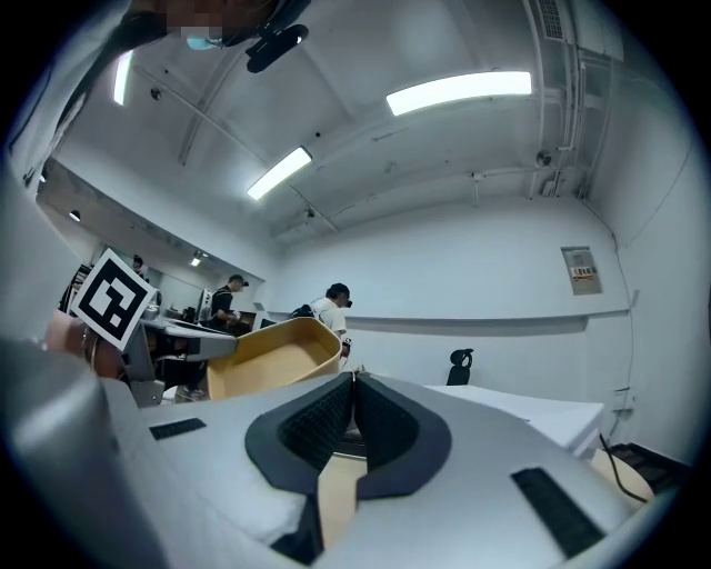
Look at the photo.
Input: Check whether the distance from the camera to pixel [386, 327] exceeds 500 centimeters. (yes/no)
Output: no
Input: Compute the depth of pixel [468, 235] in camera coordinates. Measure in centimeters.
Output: Approximately 173.2 centimeters.
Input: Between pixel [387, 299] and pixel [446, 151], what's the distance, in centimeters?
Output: Around 196.2 centimeters.
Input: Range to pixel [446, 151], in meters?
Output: 1.530 meters or so.
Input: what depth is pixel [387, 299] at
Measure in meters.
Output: It's 2.030 meters away.
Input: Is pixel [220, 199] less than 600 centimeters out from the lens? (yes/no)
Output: yes
